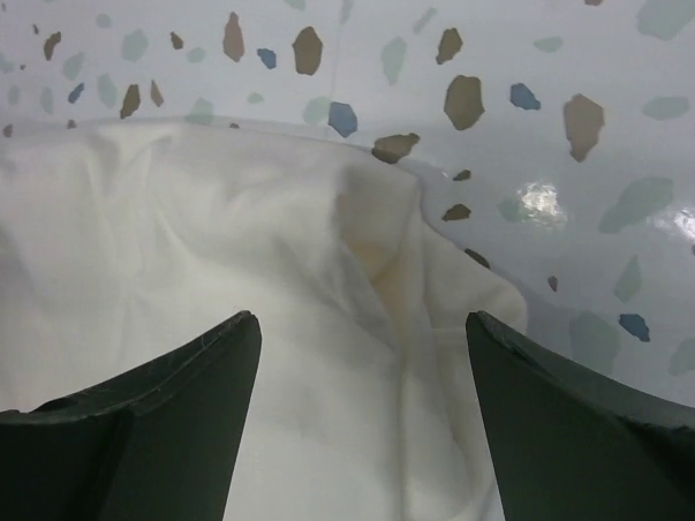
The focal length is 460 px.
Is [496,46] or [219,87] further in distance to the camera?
[219,87]

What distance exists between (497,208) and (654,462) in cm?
11.9

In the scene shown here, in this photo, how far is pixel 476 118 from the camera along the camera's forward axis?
0.160 meters

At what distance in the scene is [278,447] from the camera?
191 millimetres

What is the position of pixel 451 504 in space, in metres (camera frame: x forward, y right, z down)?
(0.173, 0.041, 0.095)

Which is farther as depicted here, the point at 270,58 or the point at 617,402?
the point at 270,58

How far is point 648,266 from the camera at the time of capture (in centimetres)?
14.0

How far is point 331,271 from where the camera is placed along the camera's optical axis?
0.161 meters

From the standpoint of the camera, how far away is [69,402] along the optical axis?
7.6cm

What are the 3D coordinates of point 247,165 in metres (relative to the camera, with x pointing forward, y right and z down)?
(0.183, -0.040, -0.038)

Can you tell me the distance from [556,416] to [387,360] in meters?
0.091

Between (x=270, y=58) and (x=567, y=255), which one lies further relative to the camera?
(x=270, y=58)

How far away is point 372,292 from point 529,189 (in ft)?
0.215

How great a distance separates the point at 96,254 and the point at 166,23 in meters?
0.122

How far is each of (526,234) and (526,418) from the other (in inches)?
3.19

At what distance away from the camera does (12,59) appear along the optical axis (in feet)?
0.935

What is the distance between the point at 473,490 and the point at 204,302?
140 millimetres

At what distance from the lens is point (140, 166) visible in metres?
0.218

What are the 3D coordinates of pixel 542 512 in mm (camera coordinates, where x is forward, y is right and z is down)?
(85, 38, 49)

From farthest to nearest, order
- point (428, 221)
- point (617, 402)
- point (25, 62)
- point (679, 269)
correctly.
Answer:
1. point (25, 62)
2. point (428, 221)
3. point (679, 269)
4. point (617, 402)

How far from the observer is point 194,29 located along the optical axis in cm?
21.5

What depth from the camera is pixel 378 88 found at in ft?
0.577

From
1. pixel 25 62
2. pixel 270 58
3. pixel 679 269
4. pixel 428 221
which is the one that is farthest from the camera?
pixel 25 62
